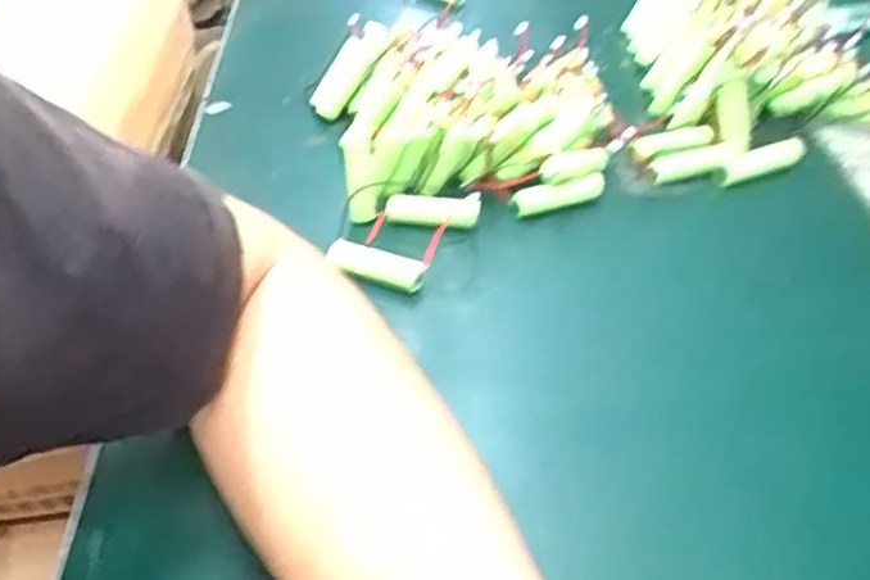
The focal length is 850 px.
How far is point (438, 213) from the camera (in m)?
0.470
